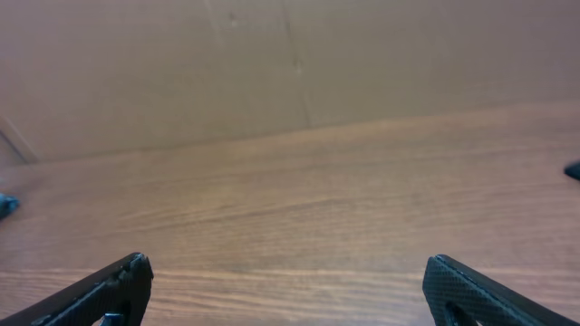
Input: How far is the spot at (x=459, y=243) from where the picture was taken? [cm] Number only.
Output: 29.5
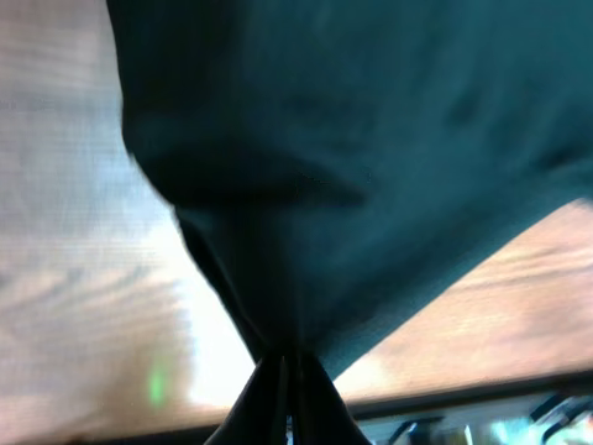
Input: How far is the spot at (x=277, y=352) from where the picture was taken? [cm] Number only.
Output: 8.6
